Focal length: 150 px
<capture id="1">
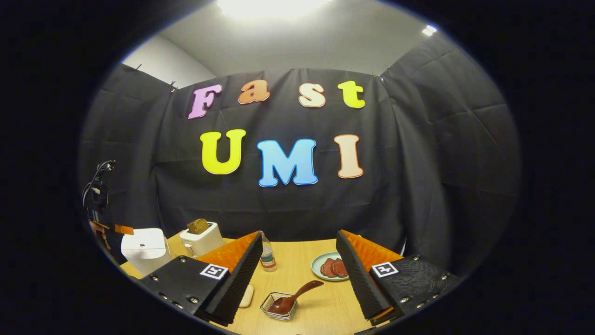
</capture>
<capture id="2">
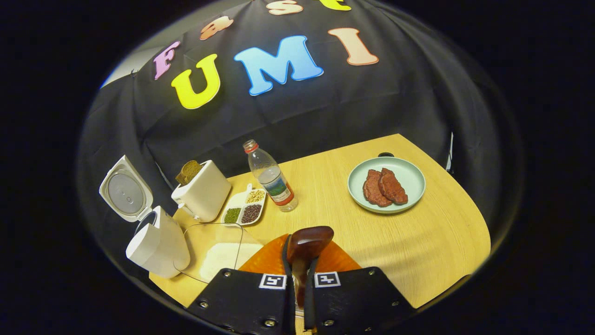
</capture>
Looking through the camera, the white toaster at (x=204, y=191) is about forty-four centimetres away.
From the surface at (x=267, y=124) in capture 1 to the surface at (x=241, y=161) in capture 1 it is thirty-one centimetres.
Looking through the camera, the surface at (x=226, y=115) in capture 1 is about eighty-nine centimetres away.
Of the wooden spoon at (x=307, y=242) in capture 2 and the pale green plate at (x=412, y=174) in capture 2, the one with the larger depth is the pale green plate.
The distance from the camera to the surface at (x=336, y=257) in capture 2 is nine centimetres.
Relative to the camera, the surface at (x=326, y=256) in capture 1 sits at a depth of fifty-four centimetres.
